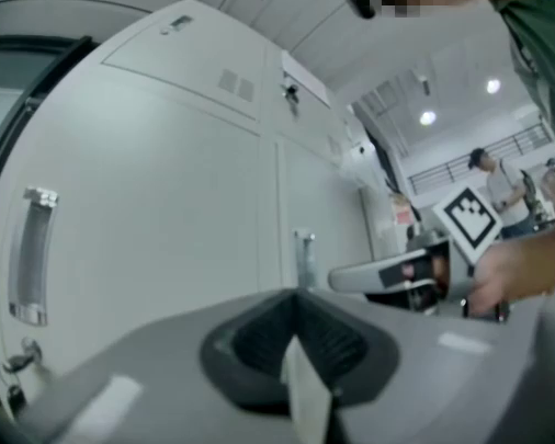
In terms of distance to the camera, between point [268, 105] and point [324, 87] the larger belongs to point [324, 87].
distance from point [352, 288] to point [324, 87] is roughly 68.9 centimetres
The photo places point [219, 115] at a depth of 19.9 centimetres.
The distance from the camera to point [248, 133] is 22.4 centimetres.
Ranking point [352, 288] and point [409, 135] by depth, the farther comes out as point [409, 135].
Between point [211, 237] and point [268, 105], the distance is 25.9 centimetres.
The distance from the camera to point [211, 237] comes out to 16.6 centimetres.
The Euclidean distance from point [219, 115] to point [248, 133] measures 4.8 centimetres.
